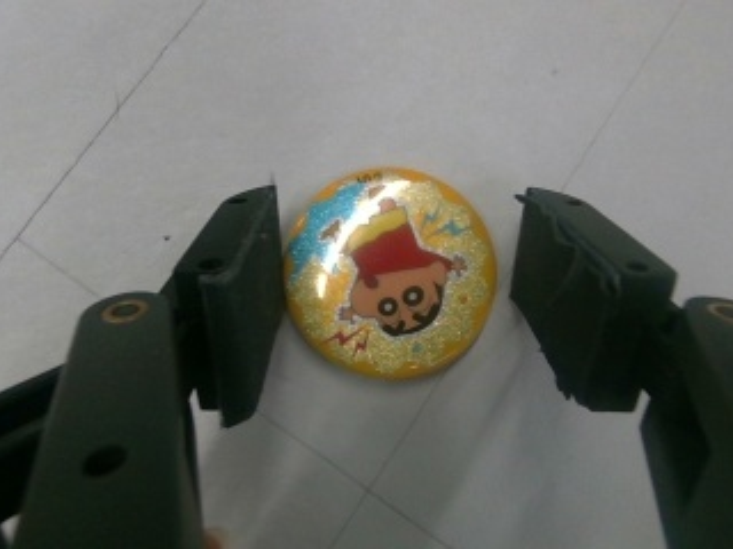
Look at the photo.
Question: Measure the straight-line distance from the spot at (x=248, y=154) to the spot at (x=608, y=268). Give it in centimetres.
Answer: 7.6

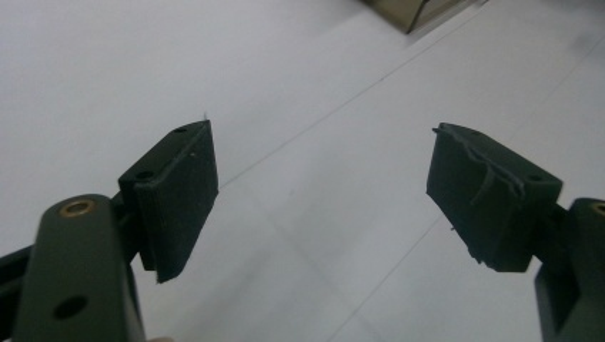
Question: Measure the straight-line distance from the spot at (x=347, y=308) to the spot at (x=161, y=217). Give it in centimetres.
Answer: 10.2

